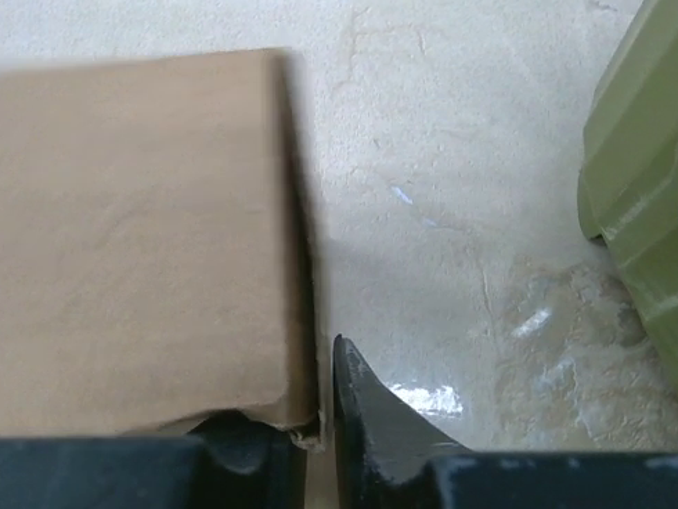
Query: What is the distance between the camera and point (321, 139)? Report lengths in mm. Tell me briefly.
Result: Close to 207 millimetres.
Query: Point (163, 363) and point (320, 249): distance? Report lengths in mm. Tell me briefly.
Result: About 116 millimetres.
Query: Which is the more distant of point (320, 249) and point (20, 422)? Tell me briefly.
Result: Point (320, 249).
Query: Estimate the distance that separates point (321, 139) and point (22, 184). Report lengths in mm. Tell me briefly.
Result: 136 millimetres or so.
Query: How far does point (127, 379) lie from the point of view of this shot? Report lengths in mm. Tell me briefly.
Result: Depth: 75 millimetres.
